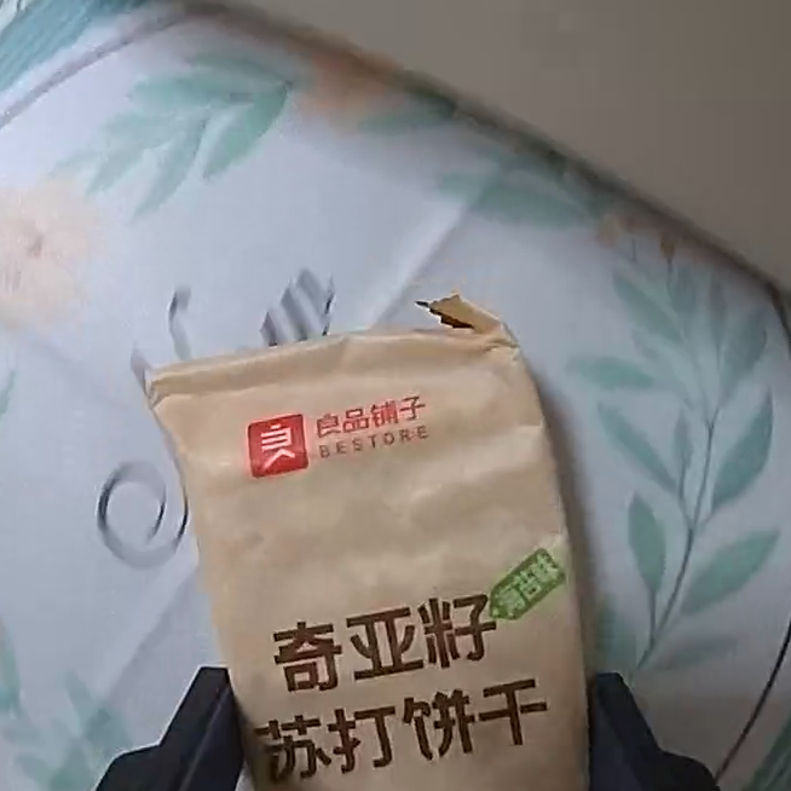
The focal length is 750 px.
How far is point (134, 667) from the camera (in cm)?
12.2
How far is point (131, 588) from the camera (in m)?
0.12
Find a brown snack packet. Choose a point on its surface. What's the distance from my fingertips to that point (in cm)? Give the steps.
Where the fingertips would meet: pixel (396, 693), depth ≈ 13.1 cm
Brown snack packet: pixel (374, 483), depth ≈ 11.3 cm
Ahead = object depth - fingertip depth = 11.3 - 13.1 = -1.8 cm
Right of the fingertips ≈ -0.3 cm
Down from the fingertips ≈ -3.7 cm
Total distance = sqrt(ahead^2 + right^2 + down^2) = sqrt((-1.8)^2 + (-0.3)^2 + (-3.7)^2) = 4.1 cm
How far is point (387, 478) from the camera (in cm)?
11.3
